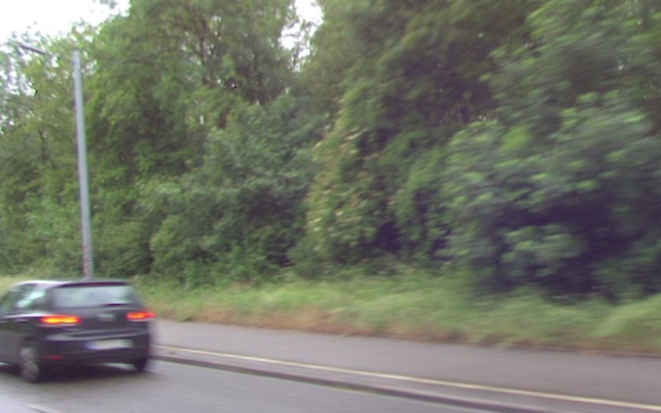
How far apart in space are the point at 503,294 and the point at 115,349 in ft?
21.9

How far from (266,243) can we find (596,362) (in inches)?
597

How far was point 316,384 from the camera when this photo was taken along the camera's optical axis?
10.6 metres

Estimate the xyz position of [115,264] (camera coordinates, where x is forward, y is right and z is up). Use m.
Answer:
(32.37, -8.08, -2.25)

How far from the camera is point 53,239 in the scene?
41263mm

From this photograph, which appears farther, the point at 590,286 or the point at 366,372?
the point at 590,286

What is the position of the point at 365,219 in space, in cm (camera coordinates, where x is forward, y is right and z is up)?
(2065, 93, -34)

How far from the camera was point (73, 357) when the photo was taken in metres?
10.9

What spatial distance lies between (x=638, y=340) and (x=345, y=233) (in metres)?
11.2

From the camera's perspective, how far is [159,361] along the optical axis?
11.5 metres

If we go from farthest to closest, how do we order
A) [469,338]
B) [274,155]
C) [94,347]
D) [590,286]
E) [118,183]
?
[118,183], [274,155], [590,286], [469,338], [94,347]

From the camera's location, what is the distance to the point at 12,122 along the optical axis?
5591 centimetres

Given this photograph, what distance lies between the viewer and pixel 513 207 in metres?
12.9

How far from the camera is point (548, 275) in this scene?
1173 cm

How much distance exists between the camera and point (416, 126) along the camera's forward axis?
68.3 ft

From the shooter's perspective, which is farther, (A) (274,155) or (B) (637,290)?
(A) (274,155)

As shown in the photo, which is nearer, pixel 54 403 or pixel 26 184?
pixel 54 403

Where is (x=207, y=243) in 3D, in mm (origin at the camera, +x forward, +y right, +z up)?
(24522, -3560, -1118)

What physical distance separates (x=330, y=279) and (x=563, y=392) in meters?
14.2

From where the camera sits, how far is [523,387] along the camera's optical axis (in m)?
8.89

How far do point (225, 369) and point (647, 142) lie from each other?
24.1 ft

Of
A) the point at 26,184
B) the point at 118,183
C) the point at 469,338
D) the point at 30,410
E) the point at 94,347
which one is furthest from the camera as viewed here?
the point at 26,184

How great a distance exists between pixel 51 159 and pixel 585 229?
52.6 m
